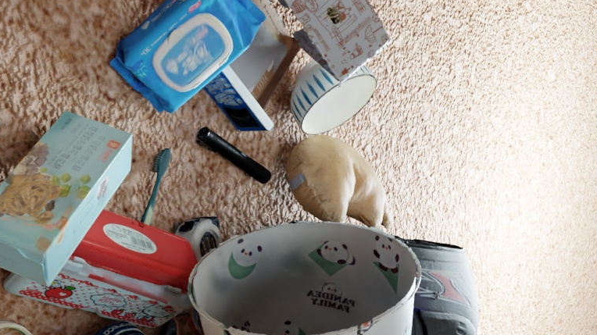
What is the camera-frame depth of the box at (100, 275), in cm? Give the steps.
Edges: (10, 274), (178, 315)
Physical span across the line of sight ≈ 18.2 cm
Span in pixels = sqrt((178 - 10)^2 + (315 - 274)^2) = 173 px
Focal length ≈ 720 px
Distance from the camera = focal length * physical span / span in pixels = 720 * 18.2 / 173 = 75.7 cm
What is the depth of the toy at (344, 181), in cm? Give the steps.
Edges: (288, 185), (383, 186)
Physical span across the line of sight ≈ 13.2 cm
Span in pixels = sqrt((383 - 288)^2 + (186 - 185)^2) = 95 px
Distance from the camera = focal length * physical span / span in pixels = 720 * 13.2 / 95 = 100.0 cm
